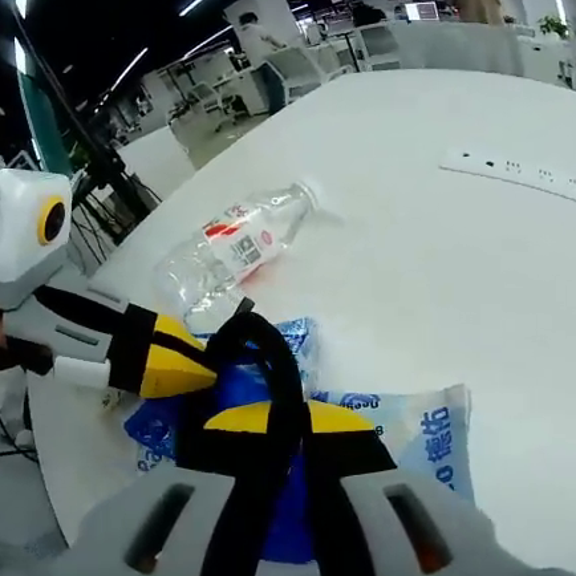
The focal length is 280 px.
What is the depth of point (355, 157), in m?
0.331
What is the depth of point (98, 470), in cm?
16.7
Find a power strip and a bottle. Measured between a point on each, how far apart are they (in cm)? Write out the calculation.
Power strip: pixel (461, 159), depth: about 25.3 cm
Bottle: pixel (202, 272), depth: about 22.3 cm
Offset in the image plane: about 30.0 cm
Depth offset = 25.3 - 22.3 = 3.0 cm
Straight-line distance = sqrt(offset in the image plane^2 + depth offset^2) = sqrt(30.0^2 + 3.0^2) = 30.1 cm
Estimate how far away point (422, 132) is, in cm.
32.1
